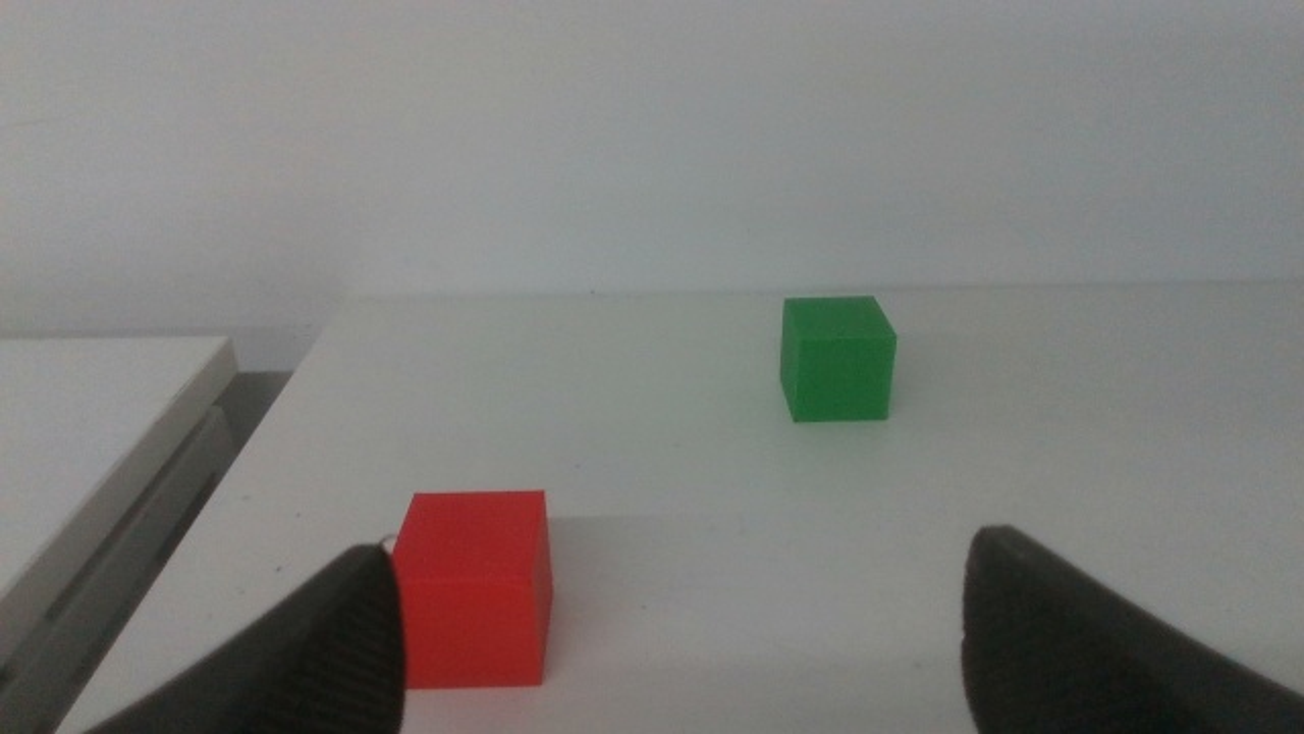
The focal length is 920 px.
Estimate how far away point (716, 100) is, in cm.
60.0
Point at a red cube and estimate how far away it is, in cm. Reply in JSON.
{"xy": [473, 584], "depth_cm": 32.0}
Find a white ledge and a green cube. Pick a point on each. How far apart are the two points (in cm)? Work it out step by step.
White ledge: pixel (102, 449), depth ≈ 48.3 cm
Green cube: pixel (836, 357), depth ≈ 48.8 cm
Difference in the image plane ≈ 38.6 cm
Depth difference = 48.8 - 48.3 = 0.5 cm
Distance = √(difference in the image plane² + depth difference²) = √(38.6² + 0.5²) = 38.6 cm
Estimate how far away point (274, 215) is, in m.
0.627
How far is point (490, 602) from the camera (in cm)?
32.4
